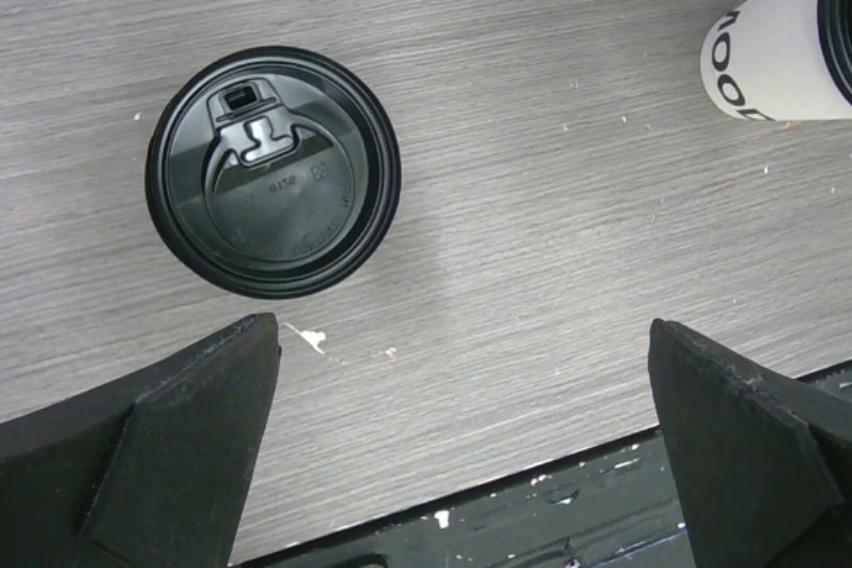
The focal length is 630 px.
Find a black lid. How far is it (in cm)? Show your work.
Pixel: (273, 161)
Opposite edges: (185, 262), (363, 84)
Size in pixels = sqrt((363 - 185)^2 + (262 - 84)^2) = 252 px
Physical size ≈ 9.4 cm
Distance = focal length * physical size / size in pixels = 630 * 9.4 / 252 = 23.5 cm
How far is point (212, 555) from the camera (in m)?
0.113
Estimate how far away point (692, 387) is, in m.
0.122
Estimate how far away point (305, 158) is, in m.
0.245
